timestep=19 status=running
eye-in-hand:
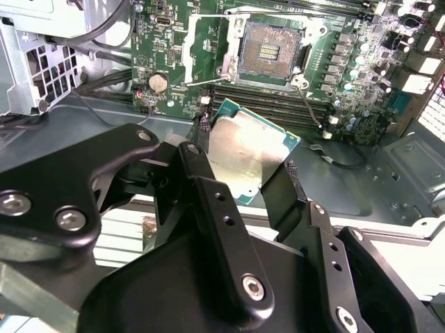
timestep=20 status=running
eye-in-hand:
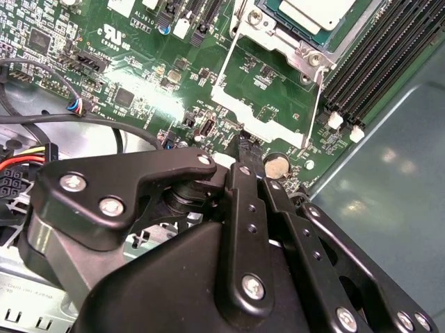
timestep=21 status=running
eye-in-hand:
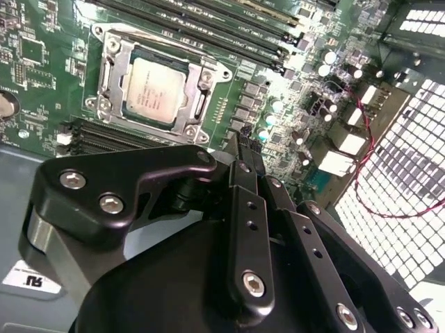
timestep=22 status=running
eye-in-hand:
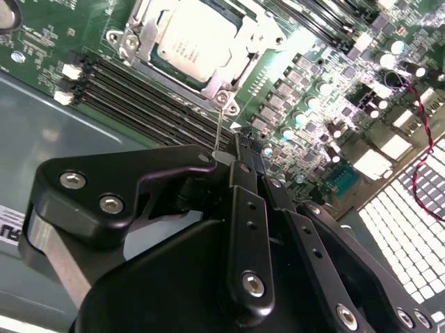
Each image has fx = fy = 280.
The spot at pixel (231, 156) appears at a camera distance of 14.0 cm.
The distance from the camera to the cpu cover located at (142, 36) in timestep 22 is 17.4 cm.
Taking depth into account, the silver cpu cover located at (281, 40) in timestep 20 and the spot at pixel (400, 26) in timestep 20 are 7.6 cm apart.
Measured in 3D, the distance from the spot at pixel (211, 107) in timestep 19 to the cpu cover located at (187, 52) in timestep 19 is 6.4 cm.
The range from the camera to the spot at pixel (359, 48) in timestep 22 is 16.6 cm.
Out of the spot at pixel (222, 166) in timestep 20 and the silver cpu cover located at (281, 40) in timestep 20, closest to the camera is the spot at pixel (222, 166) in timestep 20.
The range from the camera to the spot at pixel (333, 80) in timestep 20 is 18.6 cm.
